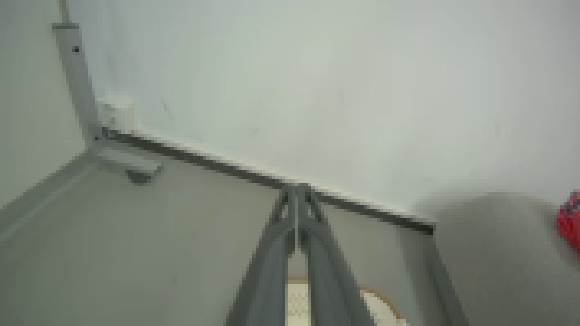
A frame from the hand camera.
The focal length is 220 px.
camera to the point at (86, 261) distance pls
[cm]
44.6

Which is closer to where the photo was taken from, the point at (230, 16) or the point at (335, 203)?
point at (230, 16)

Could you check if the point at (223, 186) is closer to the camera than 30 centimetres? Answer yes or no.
no

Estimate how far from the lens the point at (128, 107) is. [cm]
62.1

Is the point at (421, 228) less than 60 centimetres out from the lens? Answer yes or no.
no

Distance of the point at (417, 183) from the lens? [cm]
70.7

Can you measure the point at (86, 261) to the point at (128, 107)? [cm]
41.7

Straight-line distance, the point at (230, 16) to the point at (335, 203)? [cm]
62.7

